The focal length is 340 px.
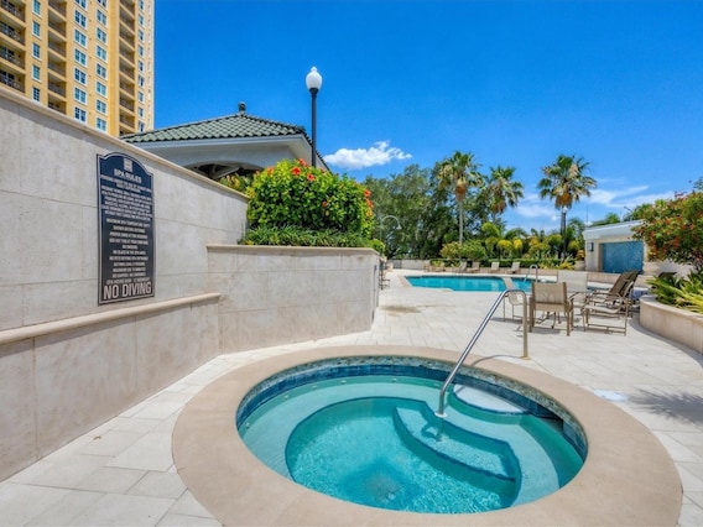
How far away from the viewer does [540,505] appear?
225 centimetres

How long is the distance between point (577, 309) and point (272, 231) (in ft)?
33.8

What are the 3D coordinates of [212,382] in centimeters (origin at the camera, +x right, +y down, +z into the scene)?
(-182, 155, 434)

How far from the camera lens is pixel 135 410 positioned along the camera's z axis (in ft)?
12.1

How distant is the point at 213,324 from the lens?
552cm

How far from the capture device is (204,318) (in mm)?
5293

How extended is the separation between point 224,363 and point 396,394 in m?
2.75

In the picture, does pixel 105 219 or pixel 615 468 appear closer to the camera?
pixel 615 468

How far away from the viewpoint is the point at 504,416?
14.5ft

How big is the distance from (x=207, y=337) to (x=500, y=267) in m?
29.7

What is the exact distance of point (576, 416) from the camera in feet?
11.9

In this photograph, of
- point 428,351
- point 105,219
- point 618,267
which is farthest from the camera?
point 618,267

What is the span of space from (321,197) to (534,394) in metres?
4.84

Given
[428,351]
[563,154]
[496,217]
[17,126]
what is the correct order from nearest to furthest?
[17,126] → [428,351] → [563,154] → [496,217]

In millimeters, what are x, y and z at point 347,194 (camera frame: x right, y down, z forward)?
(-112, -1466, 7236)

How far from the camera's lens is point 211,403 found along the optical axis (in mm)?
3699

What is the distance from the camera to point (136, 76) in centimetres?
4841

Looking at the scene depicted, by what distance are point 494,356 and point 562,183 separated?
106 ft

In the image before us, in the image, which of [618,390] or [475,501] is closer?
[475,501]

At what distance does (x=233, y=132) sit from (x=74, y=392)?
7461mm

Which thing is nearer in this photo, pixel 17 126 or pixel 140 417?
pixel 17 126

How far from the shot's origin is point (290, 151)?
30.0 ft

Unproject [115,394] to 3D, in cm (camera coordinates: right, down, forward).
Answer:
(-253, 139, 353)
